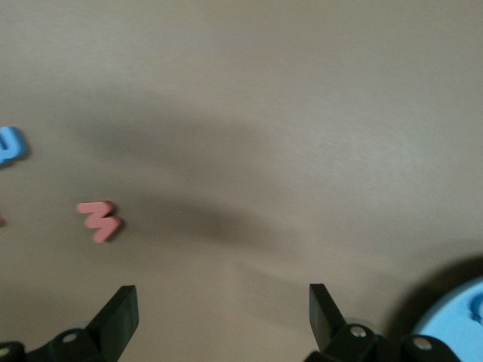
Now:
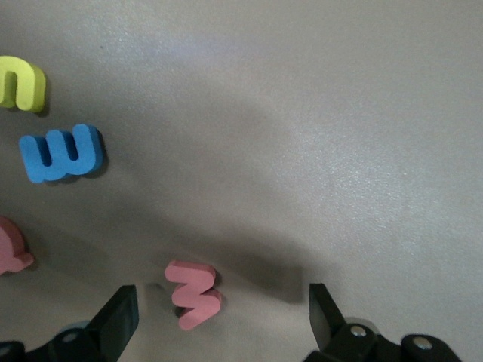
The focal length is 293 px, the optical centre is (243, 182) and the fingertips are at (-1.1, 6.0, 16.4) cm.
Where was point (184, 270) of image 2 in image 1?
[89, 204]
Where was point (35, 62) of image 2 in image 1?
out of view
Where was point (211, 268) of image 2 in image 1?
[107, 202]
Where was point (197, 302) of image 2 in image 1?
[102, 223]
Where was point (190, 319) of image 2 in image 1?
[100, 235]
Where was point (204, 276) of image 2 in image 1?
[102, 206]
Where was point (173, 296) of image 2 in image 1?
[86, 222]
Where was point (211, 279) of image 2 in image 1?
[107, 208]
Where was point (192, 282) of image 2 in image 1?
[95, 211]
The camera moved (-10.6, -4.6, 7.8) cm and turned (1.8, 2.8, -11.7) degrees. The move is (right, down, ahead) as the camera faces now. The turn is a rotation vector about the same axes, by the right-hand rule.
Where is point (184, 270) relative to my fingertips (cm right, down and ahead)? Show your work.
Match in image 1: (89, 204)
Lens distortion: small
With the camera's turn undone = (89, 204) rotated by (-1.8, -2.8, 11.7) degrees = (68, 180)
Parallax in x = 68 − 184 = -116 px
Pixels from centre = 68 − 243 = -175 px
Depth = (focal length × move right − pixels from centre × move ahead) / parallax = (293 × (-10.6) − (-175) × 7.8) / (-116) = (-3105.8 − (-1365)) / (-116) = -1740.8 / (-116) = 15.0 cm
Right of the camera = (x − centre x) × depth / focal length = (184 − 243) × 15.0 / 293 = -3.0 cm
Down from the camera = (y − centre y) × depth / focal length = (270 − 182) × 15.0 / 293 = 4.5 cm
From the fingertips = (right, down, depth) − fingertips = (-3.0, 4.5, 15.0) − (-1.1, 6.0, 16.4) = (-1.9, -1.5, -1.4) cm
If I closed now, would that point be between the fingertips? maybe
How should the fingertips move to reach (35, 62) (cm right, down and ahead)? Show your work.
Match in image 1: out of view, so can't triangulate
Depth by eye ≈ 14.5 cm
Right of the camera = (x − centre x) × depth / focal length = (35 − 243) × 14.5 / 293 = -10.3 cm
Down from the camera = (y − centre y) × depth / focal length = (62 − 182) × 14.5 / 293 = -5.9 cm
From the fingertips = (right, down, depth) − fingertips = (-10.3, -5.9, 14.5) − (-1.1, 6.0, 16.4) = (-9.2, -11.9, -1.9) cm
If I closed now, would that point be between the fingertips? no
